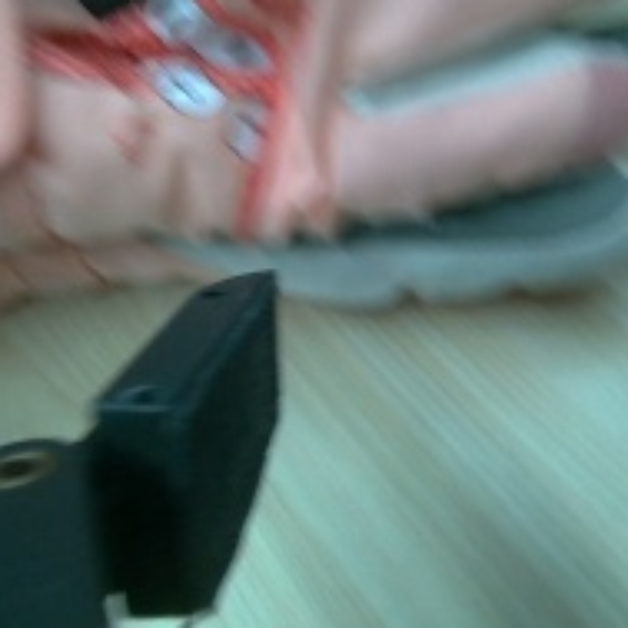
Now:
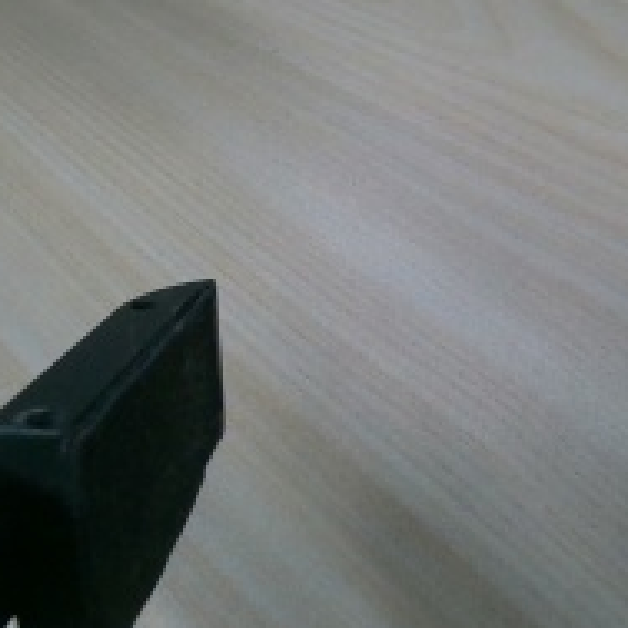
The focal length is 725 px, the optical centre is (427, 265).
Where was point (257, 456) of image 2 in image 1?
[435, 540]
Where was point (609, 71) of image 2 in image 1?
out of view
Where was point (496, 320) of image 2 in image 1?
out of view
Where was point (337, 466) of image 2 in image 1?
[509, 562]
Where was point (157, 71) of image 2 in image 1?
hidden
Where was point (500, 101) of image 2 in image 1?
out of view
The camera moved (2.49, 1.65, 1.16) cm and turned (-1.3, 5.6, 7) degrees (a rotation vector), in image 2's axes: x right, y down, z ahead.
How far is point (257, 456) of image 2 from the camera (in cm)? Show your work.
In image 1: (435, 540)
Lens distortion: small
Corrected for the turn = (435, 540) rotated by (1.3, -5.6, -7) degrees = (397, 523)
Disparity in x = 397 - 257 = 140 px
Pixels from centre = 397 - 427 = -30 px
Depth = (focal length · move right - pixels from centre · move ahead) / disparity = (725 · 2.49 - (-30) · 1.16) / 140 = (1805.25 - (-34.8)) / 140 = 1840.05 / 140 = 13.1 cm
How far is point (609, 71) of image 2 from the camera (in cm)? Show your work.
In image 1: out of view, so can't triangulate
Estimated depth ≈ 17.5 cm
